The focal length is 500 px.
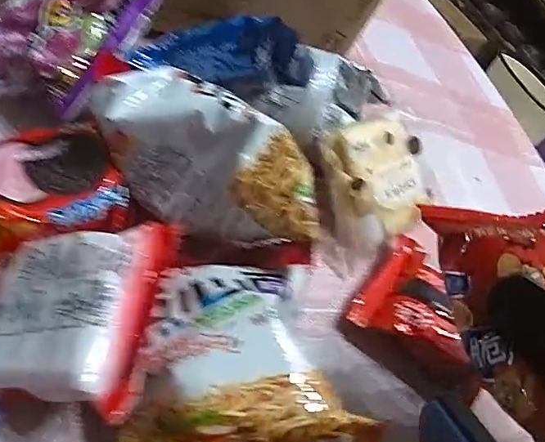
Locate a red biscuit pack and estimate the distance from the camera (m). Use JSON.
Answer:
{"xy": [27, 201], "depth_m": 0.187}

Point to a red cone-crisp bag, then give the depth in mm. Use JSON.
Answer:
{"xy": [541, 267], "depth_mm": 187}

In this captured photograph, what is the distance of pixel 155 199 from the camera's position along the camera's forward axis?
21.2 centimetres

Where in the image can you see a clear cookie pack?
[375,180]

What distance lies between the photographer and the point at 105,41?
234 millimetres

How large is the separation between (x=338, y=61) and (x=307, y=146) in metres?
0.058

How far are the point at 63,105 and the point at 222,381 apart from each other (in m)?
0.154

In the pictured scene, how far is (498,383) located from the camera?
0.621 feet

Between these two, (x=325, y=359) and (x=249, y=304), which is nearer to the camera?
(x=249, y=304)

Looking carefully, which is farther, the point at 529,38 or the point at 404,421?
the point at 529,38

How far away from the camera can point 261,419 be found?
0.151m

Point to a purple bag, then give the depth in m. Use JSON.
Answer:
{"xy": [58, 37], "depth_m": 0.229}

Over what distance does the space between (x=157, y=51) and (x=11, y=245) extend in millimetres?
124

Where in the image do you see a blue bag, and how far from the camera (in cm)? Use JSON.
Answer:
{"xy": [222, 50], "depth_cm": 25.5}

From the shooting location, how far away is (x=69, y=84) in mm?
225

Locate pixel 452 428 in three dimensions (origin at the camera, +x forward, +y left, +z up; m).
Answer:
(0.097, -0.040, -0.044)

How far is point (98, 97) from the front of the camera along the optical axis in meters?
0.195

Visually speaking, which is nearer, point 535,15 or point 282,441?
point 282,441

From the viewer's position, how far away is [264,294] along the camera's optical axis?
18.3 centimetres

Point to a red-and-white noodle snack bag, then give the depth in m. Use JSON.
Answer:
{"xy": [231, 413], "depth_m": 0.150}

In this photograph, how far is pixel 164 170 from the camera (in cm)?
20.8

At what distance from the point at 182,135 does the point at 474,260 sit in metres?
0.130

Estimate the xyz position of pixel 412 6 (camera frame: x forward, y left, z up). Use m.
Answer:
(0.608, -0.189, 0.281)
